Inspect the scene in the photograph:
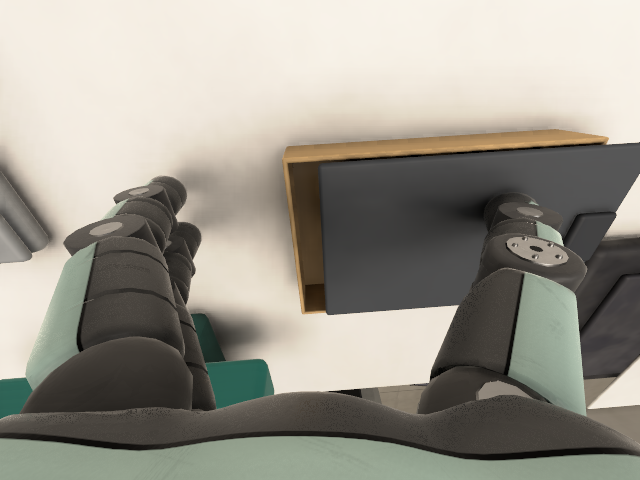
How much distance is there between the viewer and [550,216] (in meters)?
0.110

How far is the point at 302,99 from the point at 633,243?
11.25 inches

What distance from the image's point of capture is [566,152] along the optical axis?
5.19 inches

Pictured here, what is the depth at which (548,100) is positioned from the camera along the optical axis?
0.511 feet

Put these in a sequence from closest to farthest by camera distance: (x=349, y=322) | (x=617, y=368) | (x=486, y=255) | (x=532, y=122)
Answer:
(x=486, y=255), (x=532, y=122), (x=349, y=322), (x=617, y=368)

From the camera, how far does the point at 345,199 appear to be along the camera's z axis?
5.47 inches

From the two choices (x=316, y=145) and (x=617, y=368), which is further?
(x=617, y=368)

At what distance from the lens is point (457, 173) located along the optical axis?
13.5 cm

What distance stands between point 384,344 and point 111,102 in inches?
11.98

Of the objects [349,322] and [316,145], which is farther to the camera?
[349,322]

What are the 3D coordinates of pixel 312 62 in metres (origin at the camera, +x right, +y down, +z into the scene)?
(-0.004, -0.100, 0.139)

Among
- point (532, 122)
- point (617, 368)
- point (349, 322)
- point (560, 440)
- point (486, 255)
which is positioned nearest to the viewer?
point (560, 440)

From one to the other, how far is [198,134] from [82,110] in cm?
6.5

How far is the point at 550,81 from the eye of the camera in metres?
0.150

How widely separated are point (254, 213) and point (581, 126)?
0.231 m

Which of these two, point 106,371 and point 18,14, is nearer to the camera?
point 106,371

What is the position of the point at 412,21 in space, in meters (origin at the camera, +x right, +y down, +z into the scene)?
(0.050, -0.117, 0.132)

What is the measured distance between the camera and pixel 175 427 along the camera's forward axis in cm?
3.4

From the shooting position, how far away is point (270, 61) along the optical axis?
0.453ft

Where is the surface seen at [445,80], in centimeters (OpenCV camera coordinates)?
(7.5, -9.5, 14.7)

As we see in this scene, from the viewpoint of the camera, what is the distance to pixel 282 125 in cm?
15.5

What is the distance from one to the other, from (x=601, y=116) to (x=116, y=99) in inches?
11.95
